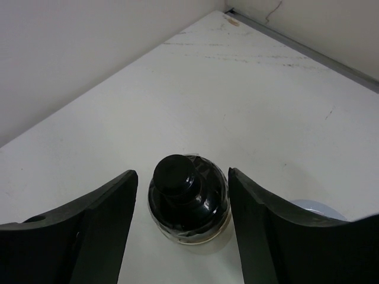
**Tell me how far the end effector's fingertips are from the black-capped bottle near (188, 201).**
19 mm

